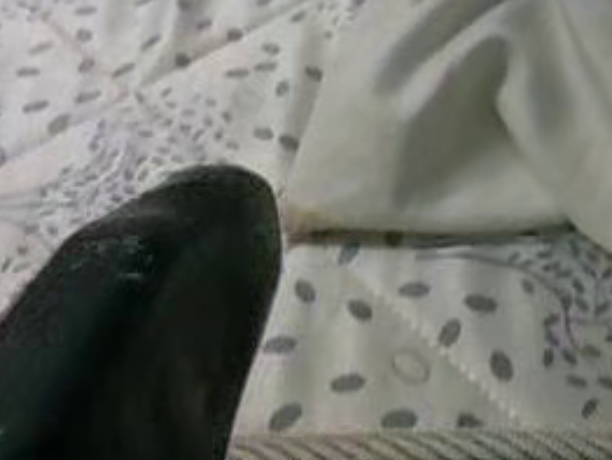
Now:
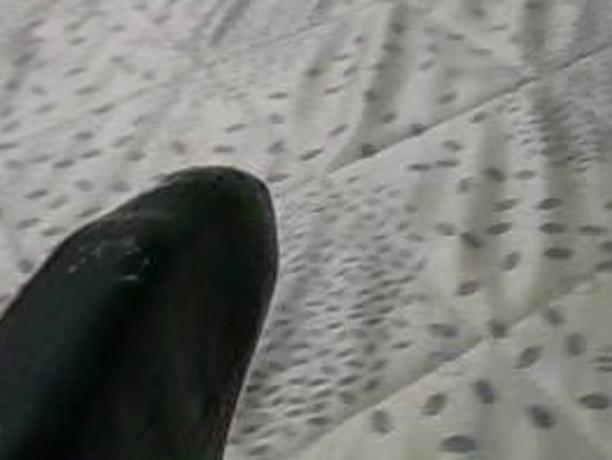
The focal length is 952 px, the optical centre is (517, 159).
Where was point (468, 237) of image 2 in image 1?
[285, 140]
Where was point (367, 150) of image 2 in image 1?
[182, 60]
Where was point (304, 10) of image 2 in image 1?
out of view
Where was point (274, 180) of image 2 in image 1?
[88, 100]
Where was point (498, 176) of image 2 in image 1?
[317, 76]
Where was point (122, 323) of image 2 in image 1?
on the gripper
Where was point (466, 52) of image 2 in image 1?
out of view
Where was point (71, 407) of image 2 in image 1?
on the gripper
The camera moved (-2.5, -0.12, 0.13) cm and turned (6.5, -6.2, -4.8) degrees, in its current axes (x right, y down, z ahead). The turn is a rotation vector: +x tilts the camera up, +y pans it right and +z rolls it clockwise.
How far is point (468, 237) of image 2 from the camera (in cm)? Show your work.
Match in image 1: (285, 140)
Lens distortion: small
Corrected for the turn = (285, 140) rotated by (-6.5, 6.2, 4.8) degrees = (389, 233)
Parallax in x = 389 - 468 = -79 px
Pixels from centre = 389 - 517 = -128 px
Depth = (focal length × move right - pixels from centre × move ahead) / parallax = (952 × (-2.5) - (-128) × 0.13) / (-79) = (-2380 - (-16.64)) / (-79) = -2363.36 / (-79) = 29.9 cm
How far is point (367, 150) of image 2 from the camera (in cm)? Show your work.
Match in image 1: (182, 60)
Lens distortion: small
Corrected for the turn = (182, 60) rotated by (-6.5, 6.2, 4.8) degrees = (300, 147)
Parallax in x = 300 - 367 = -67 px
Pixels from centre = 300 - 517 = -217 px
Depth = (focal length × move right - pixels from centre × move ahead) / parallax = (952 × (-2.5) - (-217) × 0.13) / (-67) = (-2380 - (-28.21)) / (-67) = -2351.79 / (-67) = 35.1 cm
